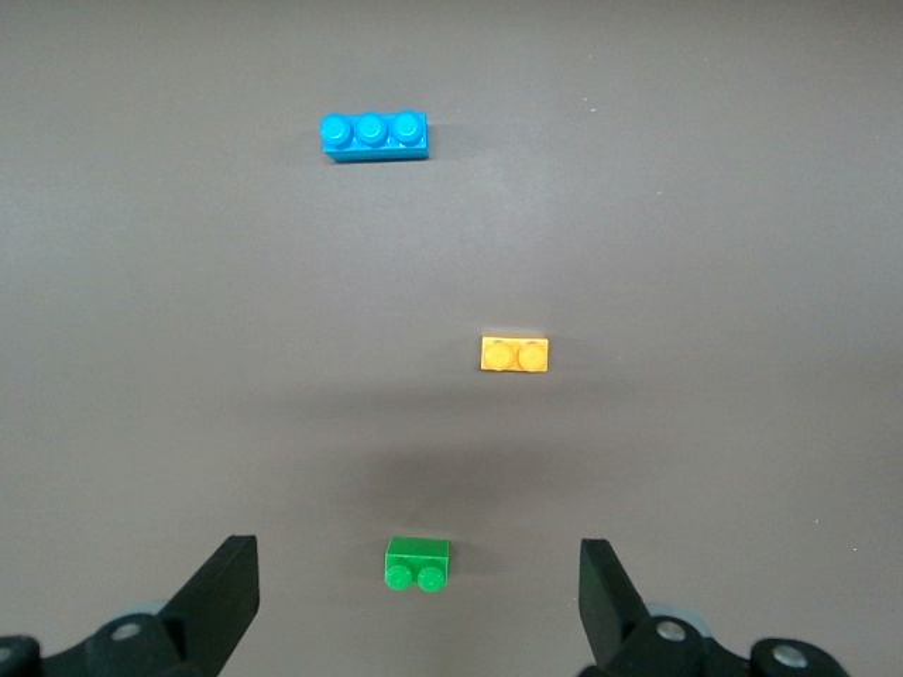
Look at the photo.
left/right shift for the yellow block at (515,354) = Right: 6.5 centimetres
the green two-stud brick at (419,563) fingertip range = 41.3 centimetres
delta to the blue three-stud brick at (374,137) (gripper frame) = Left: 6.2 centimetres, up: 21.7 centimetres, forward: 34.0 centimetres
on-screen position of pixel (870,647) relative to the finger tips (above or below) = Below
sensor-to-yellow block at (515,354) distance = 51.1 centimetres
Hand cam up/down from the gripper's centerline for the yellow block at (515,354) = Up
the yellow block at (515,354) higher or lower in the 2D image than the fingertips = Higher
